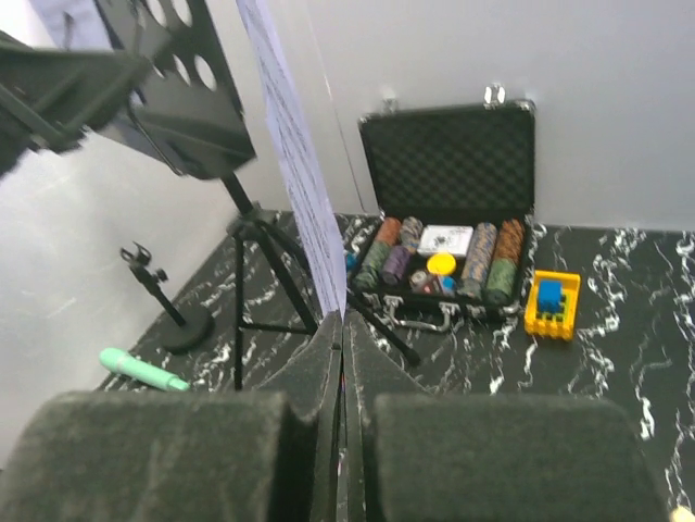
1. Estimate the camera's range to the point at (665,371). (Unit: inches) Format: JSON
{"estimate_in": 21.2}
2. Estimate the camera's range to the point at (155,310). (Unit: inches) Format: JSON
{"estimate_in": 38.5}
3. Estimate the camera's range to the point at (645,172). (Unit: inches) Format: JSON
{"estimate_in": 25.7}
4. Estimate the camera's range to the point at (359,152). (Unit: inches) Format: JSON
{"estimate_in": 34.0}
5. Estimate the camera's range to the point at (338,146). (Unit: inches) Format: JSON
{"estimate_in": 34.5}
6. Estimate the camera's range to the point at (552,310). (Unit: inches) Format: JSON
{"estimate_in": 24.9}
